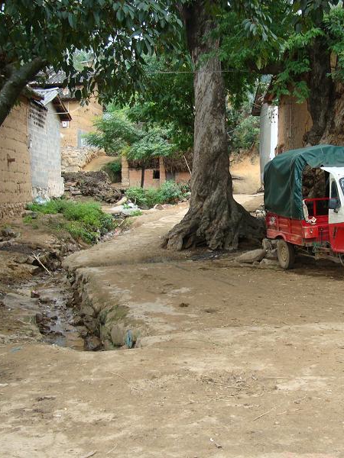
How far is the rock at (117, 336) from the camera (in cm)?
684.0
